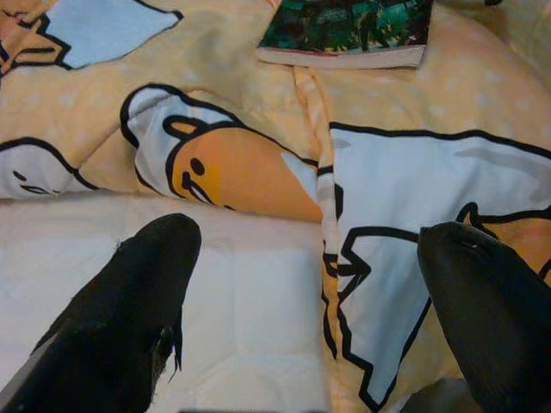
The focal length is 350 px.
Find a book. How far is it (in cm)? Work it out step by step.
Position in the image: (349, 30)
Opposite edges: (264, 34), (427, 34)
Size in the image = 427 - 264 = 163 px
Real size ≈ 13.8 cm
Distance from the camera = focal length · real size / size in the image = 350 · 13.8 / 163 = 29.6 cm
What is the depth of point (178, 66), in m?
0.26
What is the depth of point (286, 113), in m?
0.28
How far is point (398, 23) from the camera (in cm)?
28.8
